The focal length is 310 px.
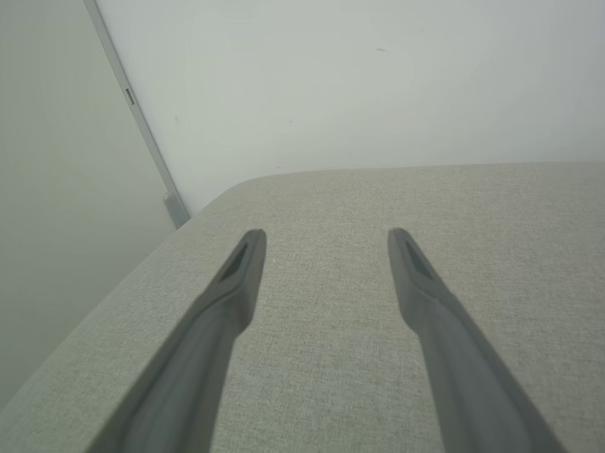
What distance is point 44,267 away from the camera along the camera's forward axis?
0.640 meters

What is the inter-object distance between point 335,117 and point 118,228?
1.898 feet

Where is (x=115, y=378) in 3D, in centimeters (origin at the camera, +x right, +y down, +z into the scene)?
(-14.9, 12.2, 26.3)

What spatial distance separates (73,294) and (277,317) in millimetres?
636

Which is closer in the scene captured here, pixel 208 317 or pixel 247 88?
pixel 208 317

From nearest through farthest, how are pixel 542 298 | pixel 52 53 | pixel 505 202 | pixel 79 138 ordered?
1. pixel 542 298
2. pixel 505 202
3. pixel 52 53
4. pixel 79 138

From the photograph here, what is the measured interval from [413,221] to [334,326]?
0.500 feet

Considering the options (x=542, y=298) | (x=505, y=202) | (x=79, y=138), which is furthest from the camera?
(x=79, y=138)

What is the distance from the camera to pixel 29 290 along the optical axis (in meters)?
0.618

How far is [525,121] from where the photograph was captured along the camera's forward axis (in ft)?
1.727

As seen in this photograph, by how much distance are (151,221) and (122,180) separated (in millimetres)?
137

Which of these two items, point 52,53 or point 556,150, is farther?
point 52,53

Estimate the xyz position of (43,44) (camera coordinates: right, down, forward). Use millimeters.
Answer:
(-483, -341, 591)

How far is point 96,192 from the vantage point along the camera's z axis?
727 mm

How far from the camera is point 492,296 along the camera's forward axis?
0.224 m

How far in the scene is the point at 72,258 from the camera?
0.690 m

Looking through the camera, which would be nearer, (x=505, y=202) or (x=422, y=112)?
(x=505, y=202)

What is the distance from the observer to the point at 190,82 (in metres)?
0.720

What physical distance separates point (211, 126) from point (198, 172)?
156 mm

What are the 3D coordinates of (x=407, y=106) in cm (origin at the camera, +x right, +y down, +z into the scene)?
(21.0, -24.1, 58.7)

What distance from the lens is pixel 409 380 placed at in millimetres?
194

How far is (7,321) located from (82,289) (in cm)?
14.0

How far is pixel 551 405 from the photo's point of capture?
160 millimetres
